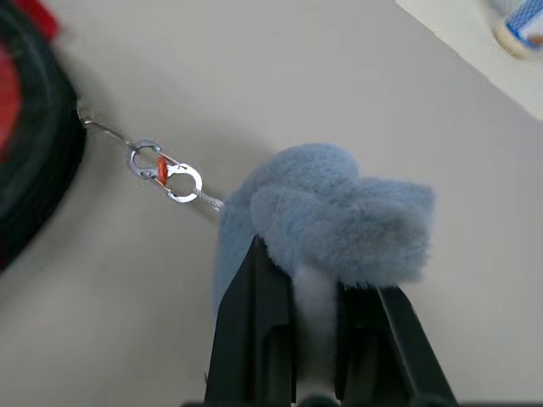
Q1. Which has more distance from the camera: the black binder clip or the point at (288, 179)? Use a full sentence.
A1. I don't see any black binder clip in this image.

Q2. What is the distance between the camera and the metal clip in centimeters? Tell me briefly.
A2. Roughly 14.1 cm.

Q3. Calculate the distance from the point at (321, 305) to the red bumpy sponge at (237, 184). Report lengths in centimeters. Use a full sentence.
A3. This image doesn't seem to have a red bumpy sponge in it.

